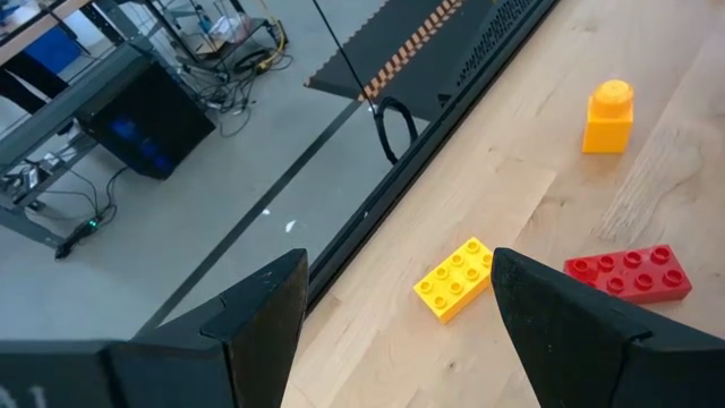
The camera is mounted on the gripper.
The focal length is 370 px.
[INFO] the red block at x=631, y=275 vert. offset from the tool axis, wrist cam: down by 2.7 inches
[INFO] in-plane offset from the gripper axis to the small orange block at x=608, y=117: right by 7.1 inches, up by 1.0 inches
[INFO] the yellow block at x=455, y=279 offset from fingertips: right by 2.3 inches, down by 3.5 inches, forward by 5.7 inches
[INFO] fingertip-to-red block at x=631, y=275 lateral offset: right by 6.4 inches
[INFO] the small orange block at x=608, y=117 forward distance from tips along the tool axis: 7.7 inches
